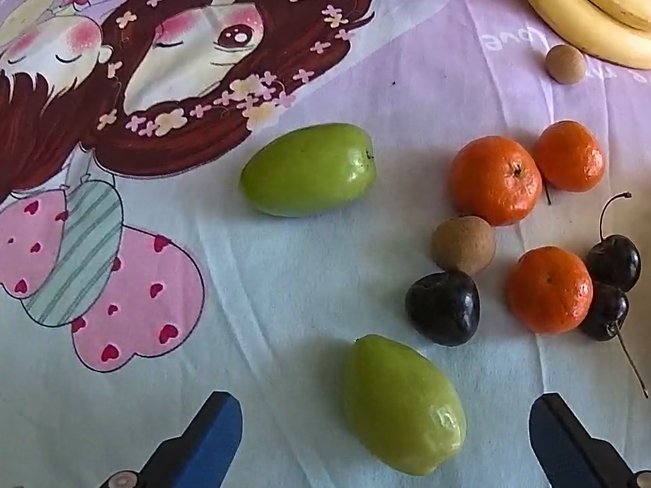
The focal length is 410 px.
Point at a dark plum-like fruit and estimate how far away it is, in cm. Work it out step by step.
Pixel: (442, 305)
Edge pixels: (405, 308), (479, 308)
Size in pixels = 479 - 405 = 74 px
Actual size ≈ 2.8 cm
Depth = focal length · actual size / size in pixels = 410 · 2.8 / 74 = 15.5 cm
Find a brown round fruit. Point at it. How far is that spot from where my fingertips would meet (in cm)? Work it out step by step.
Where the fingertips would meet: at (381, 394), depth ≈ 13.1 cm
Brown round fruit: at (464, 241), depth ≈ 15.9 cm
Ahead = object depth - fingertip depth = 15.9 - 13.1 = 2.8 cm
Right of the fingertips ≈ 3.2 cm
Down from the fingertips ≈ -5.2 cm
Straight-line distance = √(ahead² + right² + down²) = √(2.8² + 3.2² + (-5.2)²) = 6.7 cm
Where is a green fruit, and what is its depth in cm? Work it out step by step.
Pixel: (401, 406)
Edge pixels: (349, 355), (451, 457)
Size in pixels = √((451 - 349)² + (457 - 355)²) = 144 px
Actual size ≈ 5.0 cm
Depth = focal length · actual size / size in pixels = 410 · 5.0 / 144 = 14.2 cm
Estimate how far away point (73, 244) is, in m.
0.151
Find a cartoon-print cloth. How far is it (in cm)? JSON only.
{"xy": [60, 266], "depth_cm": 14.7}
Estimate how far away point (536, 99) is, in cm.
20.4
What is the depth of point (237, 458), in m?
0.142
